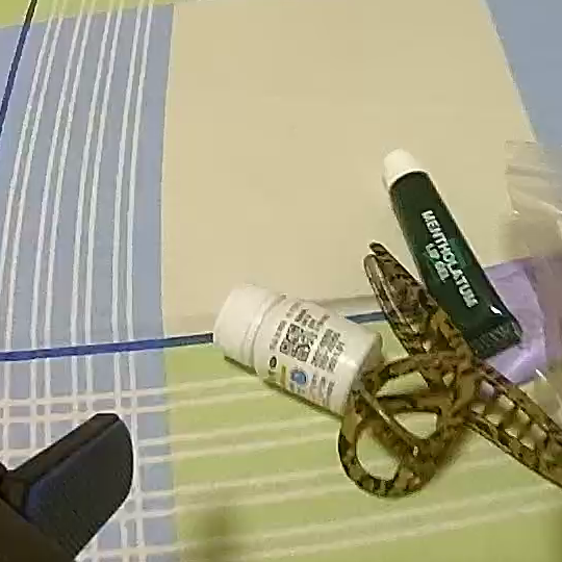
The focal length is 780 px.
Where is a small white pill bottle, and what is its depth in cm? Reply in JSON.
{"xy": [307, 351], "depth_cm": 21.4}
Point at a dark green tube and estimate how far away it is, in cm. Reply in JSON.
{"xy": [445, 261], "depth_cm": 24.2}
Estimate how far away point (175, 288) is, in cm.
24.8
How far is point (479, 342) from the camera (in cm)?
23.3
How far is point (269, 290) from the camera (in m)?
0.23
